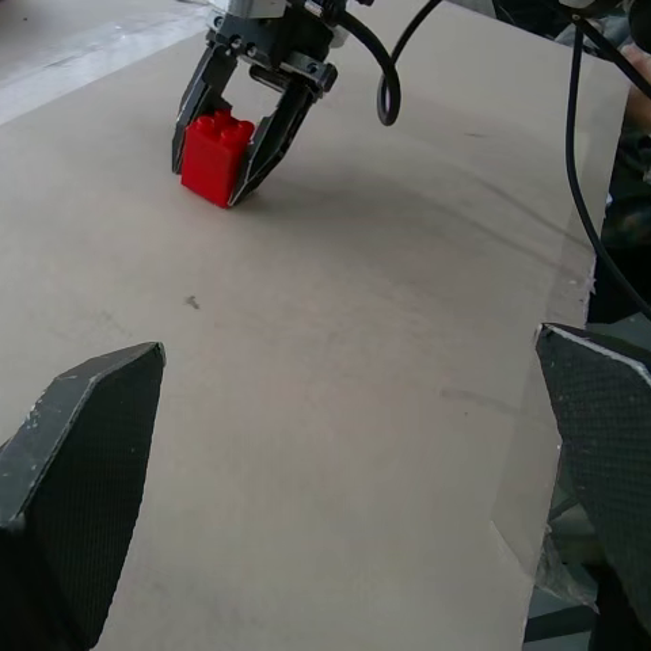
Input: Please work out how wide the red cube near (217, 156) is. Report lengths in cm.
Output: 3.3 centimetres
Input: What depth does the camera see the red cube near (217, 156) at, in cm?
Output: 28.4 centimetres
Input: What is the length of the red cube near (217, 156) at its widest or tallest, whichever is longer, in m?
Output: 0.048 metres
